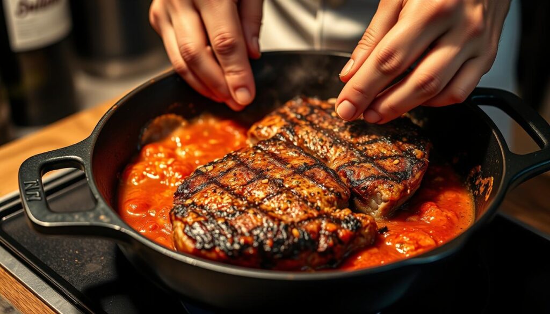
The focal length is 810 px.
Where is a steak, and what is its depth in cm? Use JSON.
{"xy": [268, 211], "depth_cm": 60.0}
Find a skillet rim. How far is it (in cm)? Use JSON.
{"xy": [297, 274], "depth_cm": 51.6}
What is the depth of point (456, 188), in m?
0.706
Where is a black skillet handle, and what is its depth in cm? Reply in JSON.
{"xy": [63, 219], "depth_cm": 55.0}
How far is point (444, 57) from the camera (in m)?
0.631
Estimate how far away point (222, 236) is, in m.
0.574
